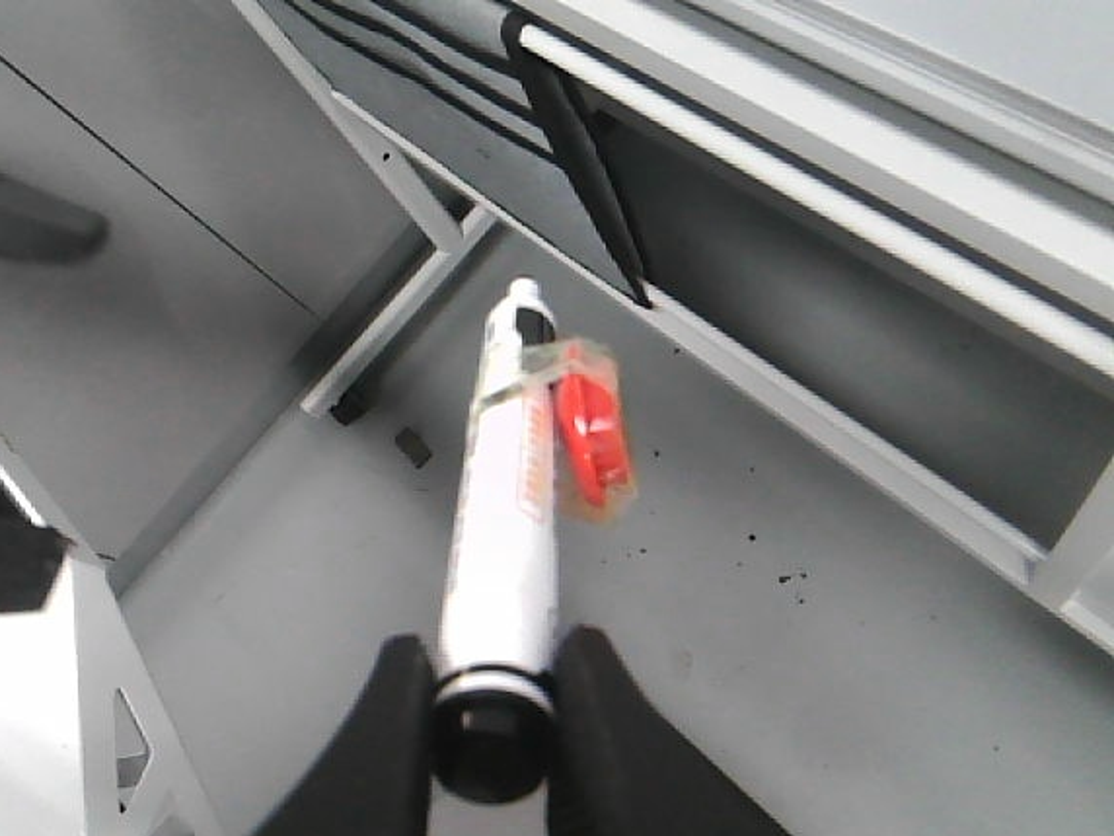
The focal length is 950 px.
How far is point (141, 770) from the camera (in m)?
0.470
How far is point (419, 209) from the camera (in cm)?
113.5
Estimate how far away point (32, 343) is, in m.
0.965
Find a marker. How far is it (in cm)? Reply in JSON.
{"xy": [501, 622], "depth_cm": 11.0}
